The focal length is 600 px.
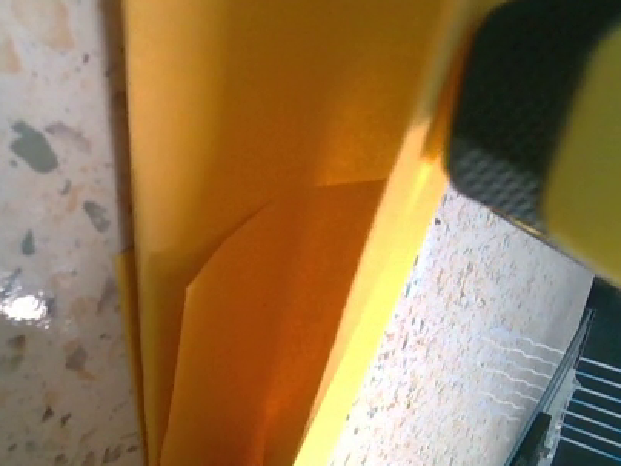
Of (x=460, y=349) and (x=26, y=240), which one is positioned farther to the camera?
(x=460, y=349)

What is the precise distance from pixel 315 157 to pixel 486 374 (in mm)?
214

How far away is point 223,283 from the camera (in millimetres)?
69

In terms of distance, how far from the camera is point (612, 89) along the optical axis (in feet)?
0.130

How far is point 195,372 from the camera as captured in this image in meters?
0.071

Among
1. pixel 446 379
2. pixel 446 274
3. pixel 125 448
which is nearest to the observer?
pixel 125 448

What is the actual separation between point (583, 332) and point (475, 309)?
1.807 ft

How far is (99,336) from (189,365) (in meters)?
0.013

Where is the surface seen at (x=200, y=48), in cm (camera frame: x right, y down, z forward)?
(-1.0, -1.7, 5.6)

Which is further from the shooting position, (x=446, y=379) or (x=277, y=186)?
(x=446, y=379)

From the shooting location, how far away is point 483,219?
180mm

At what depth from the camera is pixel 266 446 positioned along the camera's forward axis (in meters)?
0.081

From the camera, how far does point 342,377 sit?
11.6 centimetres

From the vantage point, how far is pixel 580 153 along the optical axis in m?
0.042

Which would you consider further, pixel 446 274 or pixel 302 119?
pixel 446 274

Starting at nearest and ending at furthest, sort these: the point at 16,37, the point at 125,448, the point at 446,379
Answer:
the point at 16,37 → the point at 125,448 → the point at 446,379

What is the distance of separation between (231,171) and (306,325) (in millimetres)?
21

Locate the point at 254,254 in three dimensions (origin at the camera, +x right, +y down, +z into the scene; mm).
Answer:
(-7, 3, 69)

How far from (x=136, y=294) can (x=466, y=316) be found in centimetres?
15.1

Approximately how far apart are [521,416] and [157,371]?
0.397 meters

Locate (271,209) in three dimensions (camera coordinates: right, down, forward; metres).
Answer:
(-0.004, -0.002, 0.067)

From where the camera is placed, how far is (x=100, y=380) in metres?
0.062

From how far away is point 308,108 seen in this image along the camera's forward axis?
0.062m
